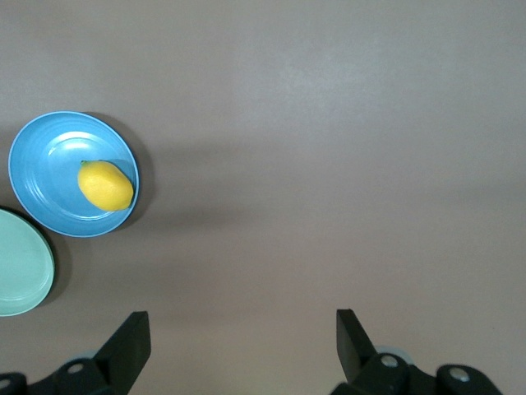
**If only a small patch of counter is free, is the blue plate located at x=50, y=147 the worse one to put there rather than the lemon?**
yes

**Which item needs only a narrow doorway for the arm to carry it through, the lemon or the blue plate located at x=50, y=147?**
the lemon

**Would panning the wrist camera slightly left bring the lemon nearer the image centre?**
yes

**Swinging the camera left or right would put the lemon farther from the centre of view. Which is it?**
right

